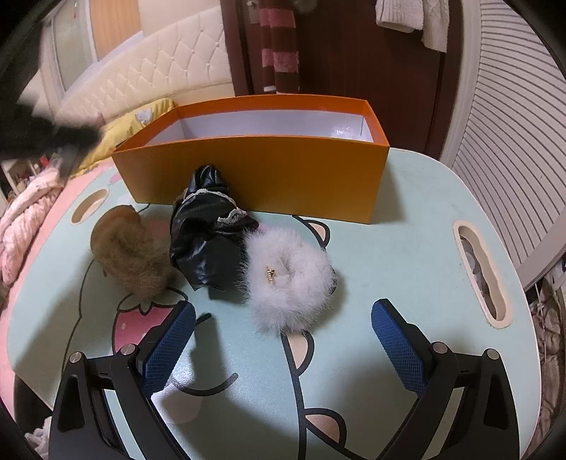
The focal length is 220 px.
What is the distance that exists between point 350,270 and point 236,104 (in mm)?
221

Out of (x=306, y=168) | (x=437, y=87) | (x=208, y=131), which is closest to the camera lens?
(x=306, y=168)

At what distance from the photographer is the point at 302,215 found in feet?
0.55

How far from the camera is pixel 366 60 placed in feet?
1.58

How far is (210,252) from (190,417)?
3.60 inches

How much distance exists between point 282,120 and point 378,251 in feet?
0.60

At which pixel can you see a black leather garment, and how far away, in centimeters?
(205, 241), 10.8 centimeters

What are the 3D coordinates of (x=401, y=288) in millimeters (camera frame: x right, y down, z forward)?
(75, 31, 121)

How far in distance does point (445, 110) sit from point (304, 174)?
0.77 metres

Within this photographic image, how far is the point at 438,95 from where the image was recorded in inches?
18.51

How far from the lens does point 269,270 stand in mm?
106

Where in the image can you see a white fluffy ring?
(286, 279)

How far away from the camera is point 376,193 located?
139 millimetres

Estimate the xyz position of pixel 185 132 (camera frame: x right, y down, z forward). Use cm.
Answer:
(-13.6, -14.8, 25.2)

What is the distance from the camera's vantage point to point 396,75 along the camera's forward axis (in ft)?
1.60

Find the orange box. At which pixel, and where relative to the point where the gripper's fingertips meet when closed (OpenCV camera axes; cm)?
(255, 176), offset (-2.1, -8.1, 1.8)

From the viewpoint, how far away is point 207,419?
7.8 centimetres

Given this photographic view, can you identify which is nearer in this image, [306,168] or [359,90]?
[306,168]

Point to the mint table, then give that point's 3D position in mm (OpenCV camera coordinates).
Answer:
(406, 247), at (91, 6, 142)

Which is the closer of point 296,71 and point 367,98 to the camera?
point 296,71

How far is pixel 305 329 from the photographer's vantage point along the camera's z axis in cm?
11.0
